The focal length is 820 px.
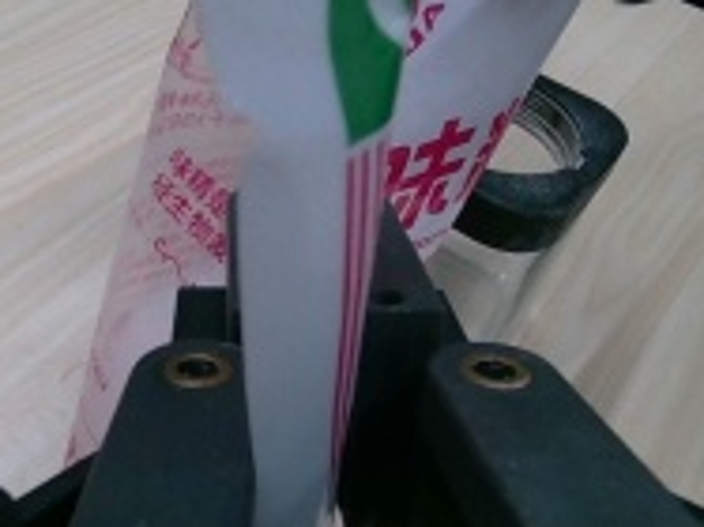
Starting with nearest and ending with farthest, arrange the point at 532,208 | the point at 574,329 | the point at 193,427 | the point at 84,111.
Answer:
the point at 193,427, the point at 532,208, the point at 574,329, the point at 84,111

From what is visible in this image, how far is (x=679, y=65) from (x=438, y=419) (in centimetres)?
48.1

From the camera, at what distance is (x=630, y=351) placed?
0.308 m

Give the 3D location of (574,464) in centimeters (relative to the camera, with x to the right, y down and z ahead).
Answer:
(1.7, 1.6, 6.7)

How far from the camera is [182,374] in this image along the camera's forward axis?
78mm

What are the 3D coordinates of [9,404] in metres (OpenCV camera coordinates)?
(-0.099, 0.041, 0.226)

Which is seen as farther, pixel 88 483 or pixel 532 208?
pixel 532 208

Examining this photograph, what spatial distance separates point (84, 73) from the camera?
355 mm

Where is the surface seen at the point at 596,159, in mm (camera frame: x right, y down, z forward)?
(67, -29, 238)

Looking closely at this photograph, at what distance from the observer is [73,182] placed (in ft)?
0.988

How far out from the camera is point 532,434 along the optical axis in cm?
7.0

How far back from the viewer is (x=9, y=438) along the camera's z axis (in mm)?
218

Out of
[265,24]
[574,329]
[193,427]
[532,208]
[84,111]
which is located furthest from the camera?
[84,111]

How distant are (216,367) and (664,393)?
25.2 cm

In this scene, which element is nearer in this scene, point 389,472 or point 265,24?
point 265,24

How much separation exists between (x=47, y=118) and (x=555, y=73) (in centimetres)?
27.3

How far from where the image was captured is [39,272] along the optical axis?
26.4cm

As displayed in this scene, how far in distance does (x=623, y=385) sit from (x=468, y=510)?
0.797ft

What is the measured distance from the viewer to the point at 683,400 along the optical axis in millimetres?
297

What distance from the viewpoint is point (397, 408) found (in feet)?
0.282

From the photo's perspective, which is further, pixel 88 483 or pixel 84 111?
pixel 84 111

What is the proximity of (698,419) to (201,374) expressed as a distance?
254 mm

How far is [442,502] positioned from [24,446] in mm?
175
